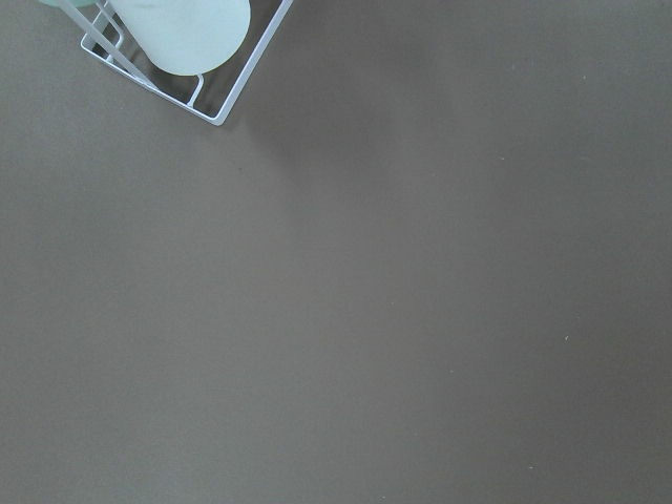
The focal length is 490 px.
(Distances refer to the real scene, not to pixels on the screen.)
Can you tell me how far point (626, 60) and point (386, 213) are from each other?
0.726 ft

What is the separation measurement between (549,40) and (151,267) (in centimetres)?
35.8

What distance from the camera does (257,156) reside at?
38.5 cm

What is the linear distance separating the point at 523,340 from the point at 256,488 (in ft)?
0.753

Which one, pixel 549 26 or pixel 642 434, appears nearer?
pixel 642 434

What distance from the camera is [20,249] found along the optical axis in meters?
0.389

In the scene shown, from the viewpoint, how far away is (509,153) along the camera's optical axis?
1.235ft

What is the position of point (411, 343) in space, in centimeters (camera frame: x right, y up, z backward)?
(5.6, -6.7, -37.0)

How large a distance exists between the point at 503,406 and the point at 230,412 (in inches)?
8.09

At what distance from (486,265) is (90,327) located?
0.310 m

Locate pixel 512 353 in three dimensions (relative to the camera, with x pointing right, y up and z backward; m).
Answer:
(0.132, -0.074, -0.366)

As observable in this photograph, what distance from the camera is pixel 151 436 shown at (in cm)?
37.4

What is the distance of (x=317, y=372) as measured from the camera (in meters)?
0.372

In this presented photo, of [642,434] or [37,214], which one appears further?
[37,214]

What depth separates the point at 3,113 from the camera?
1.302 feet

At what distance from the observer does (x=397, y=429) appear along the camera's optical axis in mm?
366

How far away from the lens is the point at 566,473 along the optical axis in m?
0.359

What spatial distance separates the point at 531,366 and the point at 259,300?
0.211 meters

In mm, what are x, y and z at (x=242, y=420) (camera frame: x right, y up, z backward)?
(-72, -126, -372)

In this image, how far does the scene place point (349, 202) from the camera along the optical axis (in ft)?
1.245
